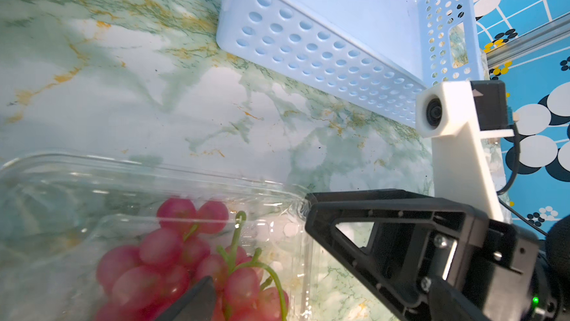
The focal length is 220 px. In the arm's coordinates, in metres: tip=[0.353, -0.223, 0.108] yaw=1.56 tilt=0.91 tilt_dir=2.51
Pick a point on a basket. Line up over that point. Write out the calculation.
Basket: pixel (396, 25)
Where the gripper would land: (242, 257)
Offset right in the image ≈ 0.216 m
Offset up in the image ≈ 0.307 m
Image right, in the arm's axes = (cos(yaw), sin(yaw)) = (cos(1.56), sin(1.56)) = (0.011, 1.000)
Image up, in the arm's axes = (-sin(yaw), cos(yaw)) = (-1.000, 0.011)
Move = offset right × image right + offset up × image up = 0.216 × (0.011, 1.000) + 0.307 × (-1.000, 0.011) = (-0.305, 0.219) m
Target = tip + move = (0.353, -0.223) + (-0.305, 0.219) = (0.048, -0.004) m
Length of the move = √((-0.305)² + 0.219²) = 0.375 m
Lined up before the move (within 0.02 m)? 0.375 ≥ 0.02, so no
